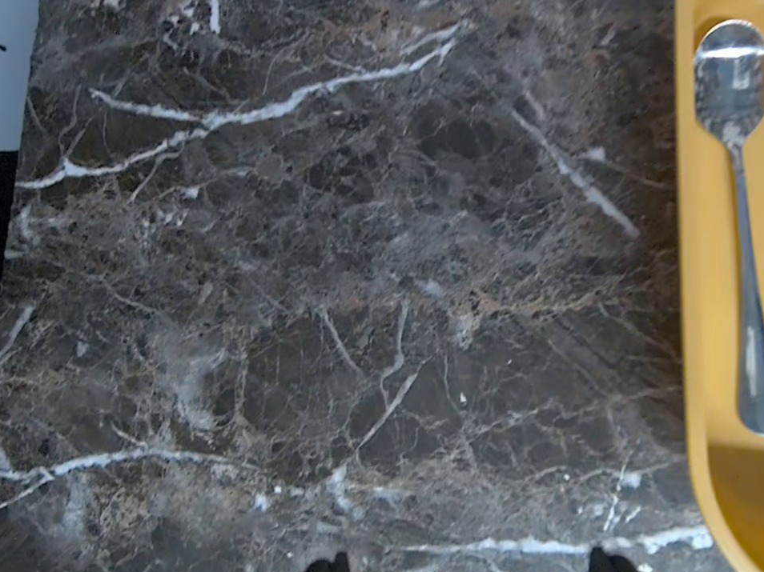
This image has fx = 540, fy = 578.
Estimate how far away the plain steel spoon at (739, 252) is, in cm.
21.3
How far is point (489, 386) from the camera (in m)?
0.255
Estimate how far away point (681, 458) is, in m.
0.233
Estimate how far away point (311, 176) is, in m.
0.290
